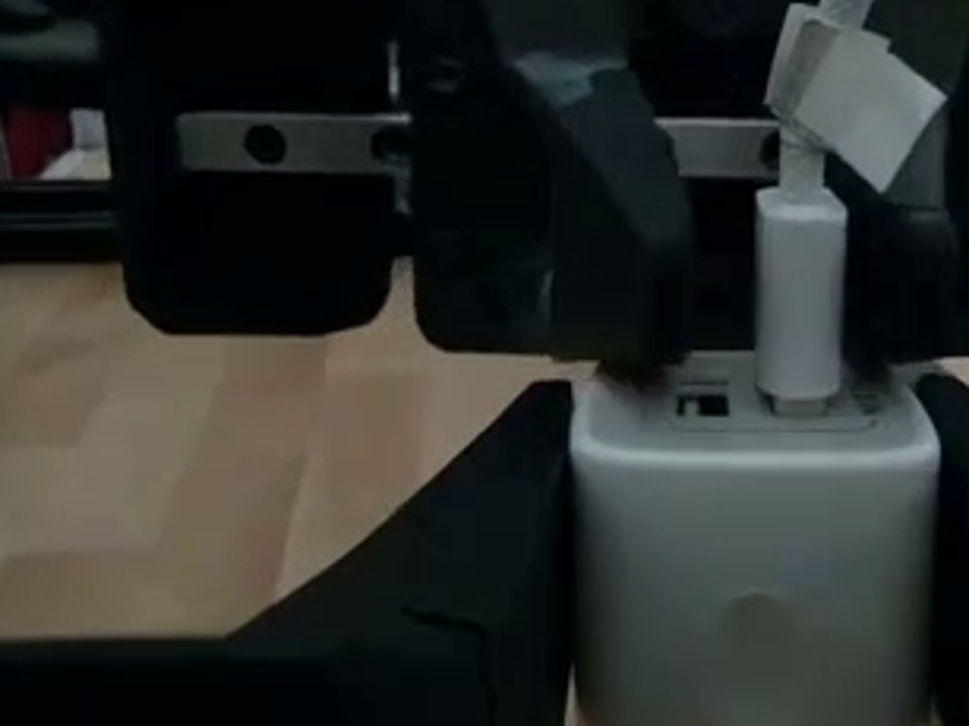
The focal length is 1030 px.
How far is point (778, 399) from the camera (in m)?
0.089
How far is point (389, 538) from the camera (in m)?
0.070
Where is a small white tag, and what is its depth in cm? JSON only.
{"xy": [850, 96], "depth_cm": 8.9}
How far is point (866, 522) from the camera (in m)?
0.083
